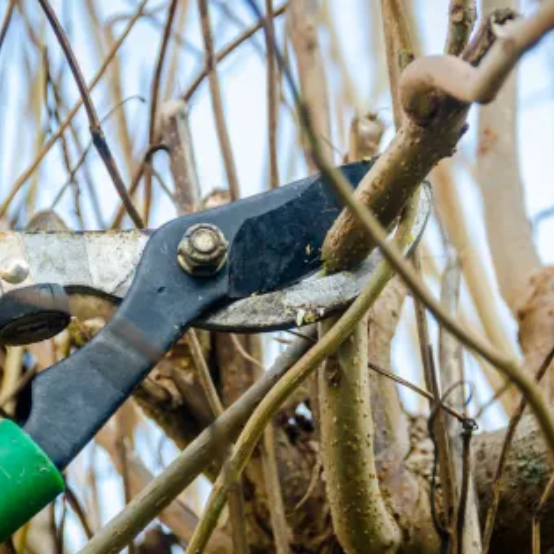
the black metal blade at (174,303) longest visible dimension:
181 mm
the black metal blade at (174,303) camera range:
759 mm
